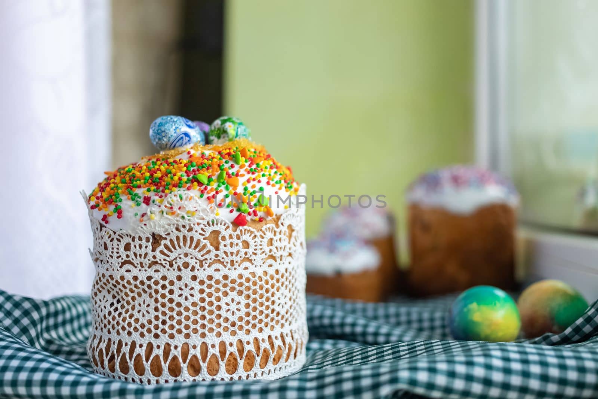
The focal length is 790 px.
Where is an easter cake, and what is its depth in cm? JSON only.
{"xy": [198, 261], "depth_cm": 46.6}
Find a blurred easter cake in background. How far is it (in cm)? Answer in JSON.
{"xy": [460, 231], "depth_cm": 80.6}
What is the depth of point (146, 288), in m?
0.469
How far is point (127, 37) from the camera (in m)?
1.091
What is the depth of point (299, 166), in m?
1.072
